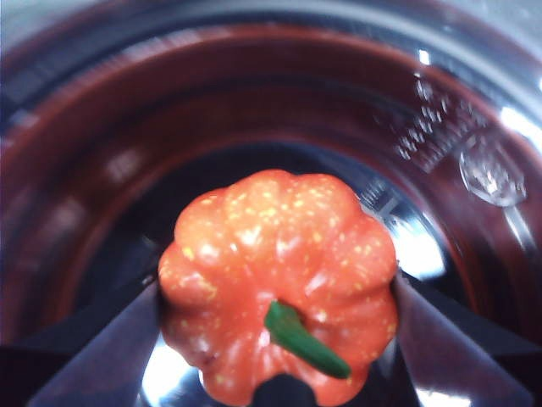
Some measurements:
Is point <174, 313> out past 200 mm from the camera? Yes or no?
no
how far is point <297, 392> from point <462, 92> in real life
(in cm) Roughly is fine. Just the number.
11
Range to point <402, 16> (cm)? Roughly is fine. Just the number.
13
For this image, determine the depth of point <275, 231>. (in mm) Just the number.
101
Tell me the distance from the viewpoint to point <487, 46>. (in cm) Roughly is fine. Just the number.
13
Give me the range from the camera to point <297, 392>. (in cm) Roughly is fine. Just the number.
10
